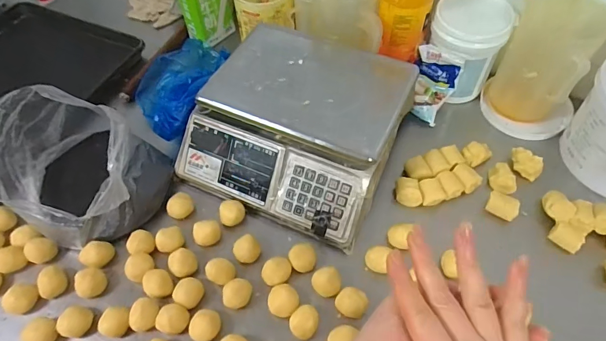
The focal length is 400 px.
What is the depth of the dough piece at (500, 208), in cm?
65.4
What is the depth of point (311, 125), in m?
0.642
